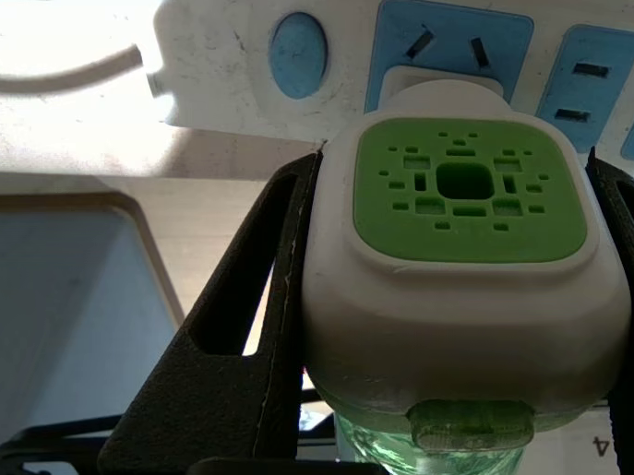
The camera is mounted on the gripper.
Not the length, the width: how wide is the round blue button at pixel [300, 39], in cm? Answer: 1.4
